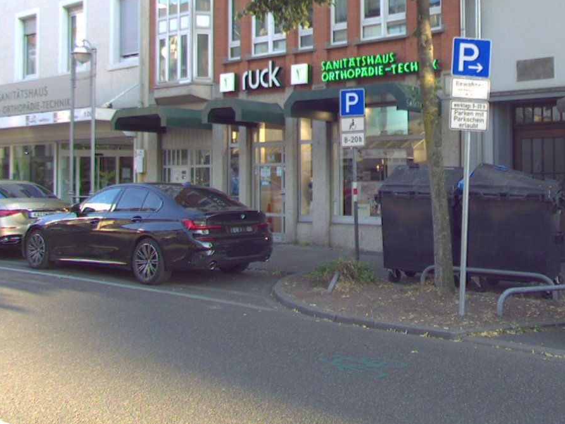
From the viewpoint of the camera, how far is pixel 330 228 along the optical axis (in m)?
12.9

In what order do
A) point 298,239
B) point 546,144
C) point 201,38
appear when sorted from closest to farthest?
point 546,144
point 298,239
point 201,38

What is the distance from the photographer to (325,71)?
12.6 meters

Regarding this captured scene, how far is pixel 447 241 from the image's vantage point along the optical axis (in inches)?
292

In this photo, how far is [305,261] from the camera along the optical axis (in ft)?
38.5

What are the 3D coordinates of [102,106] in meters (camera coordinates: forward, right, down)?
(17.94, -4.84, -2.83)

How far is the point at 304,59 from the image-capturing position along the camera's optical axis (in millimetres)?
13149

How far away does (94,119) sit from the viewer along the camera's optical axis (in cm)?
1531

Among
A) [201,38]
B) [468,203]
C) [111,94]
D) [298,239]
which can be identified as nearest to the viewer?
[468,203]

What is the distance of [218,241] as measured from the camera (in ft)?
29.7

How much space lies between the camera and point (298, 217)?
1348cm

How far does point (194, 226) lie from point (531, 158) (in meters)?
5.71

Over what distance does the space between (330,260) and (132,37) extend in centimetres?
939

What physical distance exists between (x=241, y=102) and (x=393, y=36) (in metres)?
3.28

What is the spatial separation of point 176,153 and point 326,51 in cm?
518

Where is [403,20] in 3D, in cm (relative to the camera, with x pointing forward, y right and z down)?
(1159, 230, -352)

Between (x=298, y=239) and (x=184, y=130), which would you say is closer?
(x=298, y=239)

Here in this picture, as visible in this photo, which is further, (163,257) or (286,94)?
(286,94)

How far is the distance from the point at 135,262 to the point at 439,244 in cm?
429

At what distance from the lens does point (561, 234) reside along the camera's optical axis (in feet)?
25.1

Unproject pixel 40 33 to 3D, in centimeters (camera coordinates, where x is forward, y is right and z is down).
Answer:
(1995, -722, -527)

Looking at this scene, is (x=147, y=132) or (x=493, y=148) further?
(x=147, y=132)

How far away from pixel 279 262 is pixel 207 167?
635 cm
